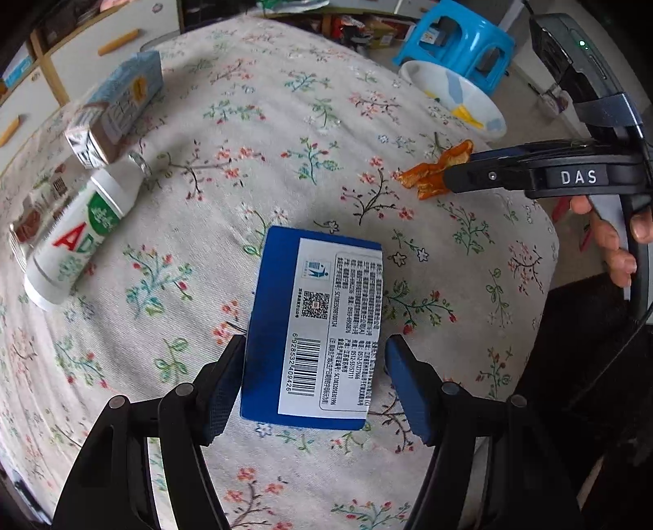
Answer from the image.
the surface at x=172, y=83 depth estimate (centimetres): 17.0
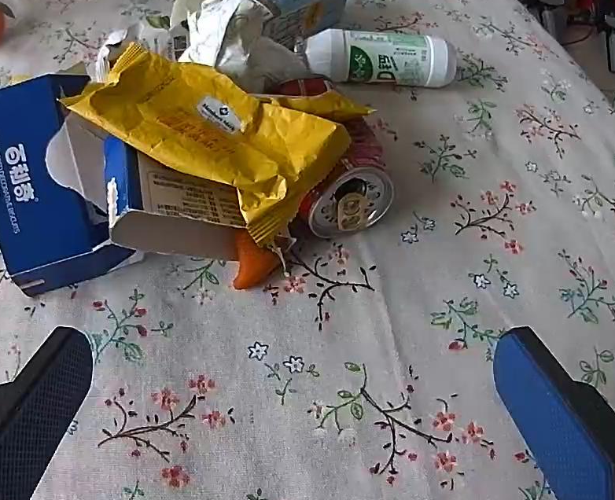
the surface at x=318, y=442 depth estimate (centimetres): 20.6
